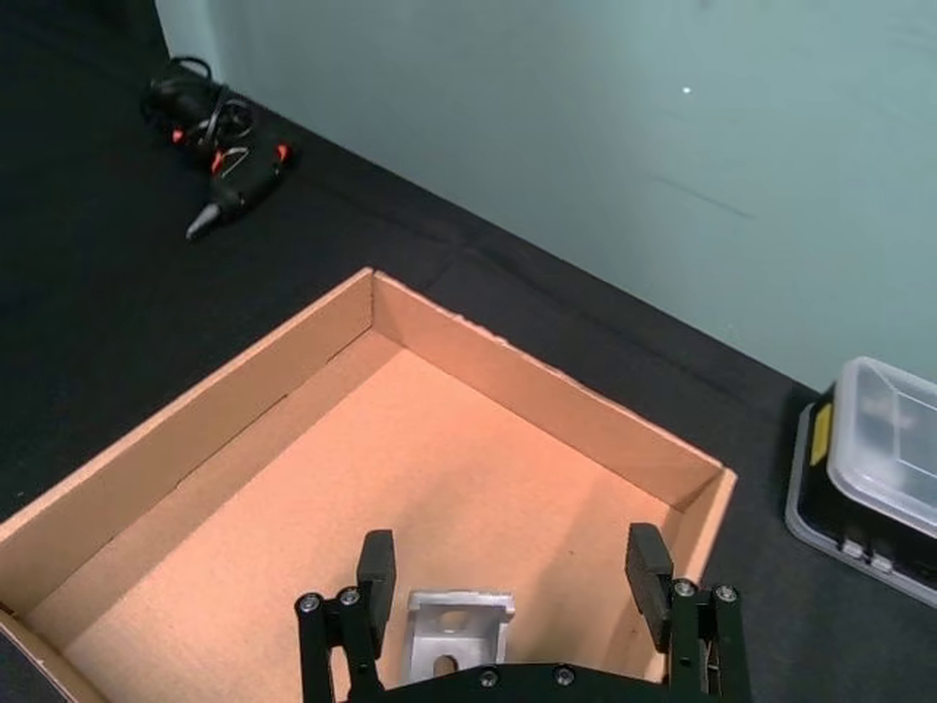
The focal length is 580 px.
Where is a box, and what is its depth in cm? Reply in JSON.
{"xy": [161, 567], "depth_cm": 21.9}
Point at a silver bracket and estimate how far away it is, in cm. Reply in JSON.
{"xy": [457, 629], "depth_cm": 20.5}
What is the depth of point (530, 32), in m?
0.60
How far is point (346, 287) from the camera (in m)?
0.28
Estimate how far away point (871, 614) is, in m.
0.25
